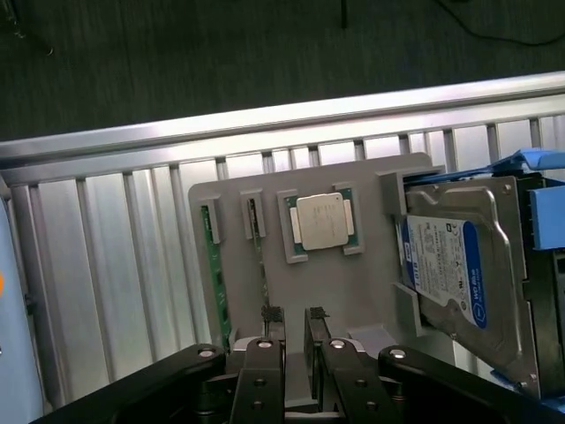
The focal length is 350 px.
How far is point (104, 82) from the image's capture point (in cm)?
110.7

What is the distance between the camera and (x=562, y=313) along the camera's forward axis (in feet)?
0.495

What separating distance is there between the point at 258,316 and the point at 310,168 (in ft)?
0.435

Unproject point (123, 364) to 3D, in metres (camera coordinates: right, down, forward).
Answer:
(-0.138, 0.129, 0.300)

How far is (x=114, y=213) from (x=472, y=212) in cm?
26.8

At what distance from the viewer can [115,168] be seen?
29.3 cm

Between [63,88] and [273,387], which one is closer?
[273,387]

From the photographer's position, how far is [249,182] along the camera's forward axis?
29.2 cm

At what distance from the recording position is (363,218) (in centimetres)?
29.4

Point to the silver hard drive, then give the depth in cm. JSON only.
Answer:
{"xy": [498, 265], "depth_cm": 16.5}

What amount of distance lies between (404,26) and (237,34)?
555 mm

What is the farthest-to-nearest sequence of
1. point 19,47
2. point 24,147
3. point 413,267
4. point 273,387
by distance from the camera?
point 19,47 → point 24,147 → point 413,267 → point 273,387

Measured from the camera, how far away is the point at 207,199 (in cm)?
29.0

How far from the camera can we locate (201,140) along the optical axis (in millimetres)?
299

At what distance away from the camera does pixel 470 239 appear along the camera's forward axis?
184mm

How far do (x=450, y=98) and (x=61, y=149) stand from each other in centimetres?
33.6

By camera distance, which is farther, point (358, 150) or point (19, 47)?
point (19, 47)

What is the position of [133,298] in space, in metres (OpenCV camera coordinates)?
(-0.128, 0.071, 0.299)

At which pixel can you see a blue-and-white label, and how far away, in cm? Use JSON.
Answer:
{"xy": [437, 265], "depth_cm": 22.4}
